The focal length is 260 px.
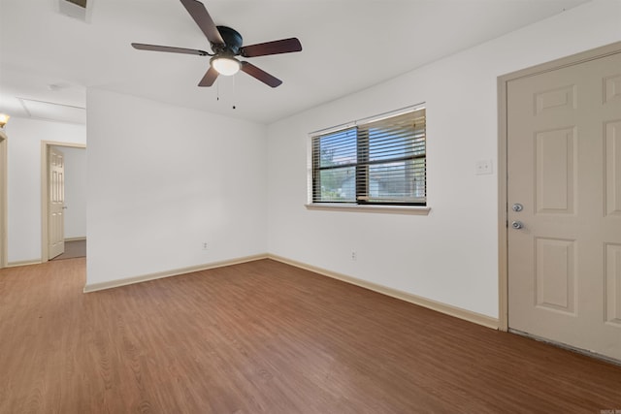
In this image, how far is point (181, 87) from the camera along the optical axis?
3268 millimetres

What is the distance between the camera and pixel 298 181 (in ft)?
14.4

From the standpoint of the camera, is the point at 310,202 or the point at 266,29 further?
the point at 310,202

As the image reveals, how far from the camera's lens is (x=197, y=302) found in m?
2.91

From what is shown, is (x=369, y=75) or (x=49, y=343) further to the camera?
(x=369, y=75)

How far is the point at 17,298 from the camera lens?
3037mm

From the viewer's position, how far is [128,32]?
218 centimetres

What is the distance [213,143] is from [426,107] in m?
3.27

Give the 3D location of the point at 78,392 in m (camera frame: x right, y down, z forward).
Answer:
(-1.41, 1.13, 1.57)

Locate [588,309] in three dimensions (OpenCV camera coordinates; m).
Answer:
(2.03, 0.75, 1.88)

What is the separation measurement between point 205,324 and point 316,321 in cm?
105

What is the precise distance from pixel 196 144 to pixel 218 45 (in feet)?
7.86

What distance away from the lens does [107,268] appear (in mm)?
3393

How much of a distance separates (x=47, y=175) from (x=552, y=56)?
7.08 meters

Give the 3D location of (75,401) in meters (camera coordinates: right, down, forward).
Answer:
(-1.36, 1.13, 1.50)

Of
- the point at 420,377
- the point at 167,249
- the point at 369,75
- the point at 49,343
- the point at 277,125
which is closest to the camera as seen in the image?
the point at 420,377

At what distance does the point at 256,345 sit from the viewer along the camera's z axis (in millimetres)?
2064

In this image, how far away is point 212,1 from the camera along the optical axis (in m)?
1.81

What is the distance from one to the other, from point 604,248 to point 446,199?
111cm

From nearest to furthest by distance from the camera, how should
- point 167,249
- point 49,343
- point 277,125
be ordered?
point 49,343 < point 167,249 < point 277,125

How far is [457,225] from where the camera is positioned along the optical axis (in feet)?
8.29

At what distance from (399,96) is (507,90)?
1.04 metres

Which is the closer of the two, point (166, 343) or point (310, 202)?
point (166, 343)
